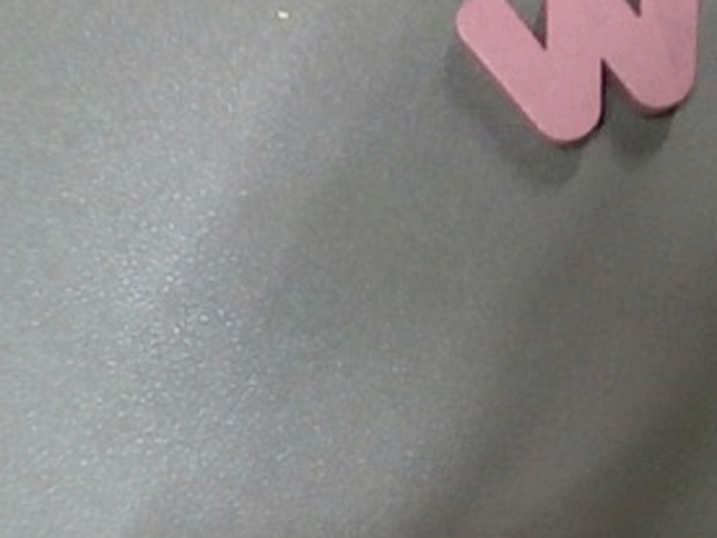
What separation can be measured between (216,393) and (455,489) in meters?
0.039

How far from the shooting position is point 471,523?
152 millimetres

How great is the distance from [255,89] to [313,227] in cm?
2.3

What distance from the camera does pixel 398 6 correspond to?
0.500 feet

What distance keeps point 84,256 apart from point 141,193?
0.043 ft

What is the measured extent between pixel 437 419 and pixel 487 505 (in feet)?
0.049

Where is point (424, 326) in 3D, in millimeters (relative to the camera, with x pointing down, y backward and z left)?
(9, -152, -10)

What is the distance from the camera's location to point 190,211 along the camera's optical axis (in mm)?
155

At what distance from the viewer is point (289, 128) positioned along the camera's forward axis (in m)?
0.154

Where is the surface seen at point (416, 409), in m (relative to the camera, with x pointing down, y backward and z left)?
(0.021, -0.153, -0.009)

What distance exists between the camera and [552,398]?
151mm

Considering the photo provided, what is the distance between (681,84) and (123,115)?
8.3cm

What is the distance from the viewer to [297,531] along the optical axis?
154 mm

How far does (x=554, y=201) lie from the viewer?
151 millimetres

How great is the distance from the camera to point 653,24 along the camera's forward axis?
143 millimetres

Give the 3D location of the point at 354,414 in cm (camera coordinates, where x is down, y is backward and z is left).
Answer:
(2.2, -15.3, 0.0)

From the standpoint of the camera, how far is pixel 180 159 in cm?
15.5

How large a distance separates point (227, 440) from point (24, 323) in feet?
0.119
